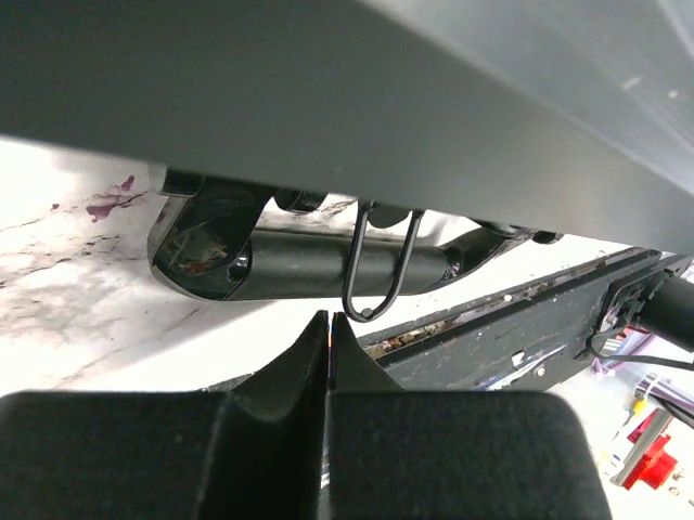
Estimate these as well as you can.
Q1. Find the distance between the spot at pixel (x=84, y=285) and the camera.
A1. Around 0.115 meters.

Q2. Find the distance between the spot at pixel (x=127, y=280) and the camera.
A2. Around 0.121 meters.

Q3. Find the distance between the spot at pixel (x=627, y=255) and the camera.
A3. Around 0.390 meters.

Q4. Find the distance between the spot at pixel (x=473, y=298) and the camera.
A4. Around 0.244 meters.

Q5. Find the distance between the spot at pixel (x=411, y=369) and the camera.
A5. Around 0.245 meters.

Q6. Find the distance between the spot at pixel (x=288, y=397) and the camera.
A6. Around 0.076 meters.

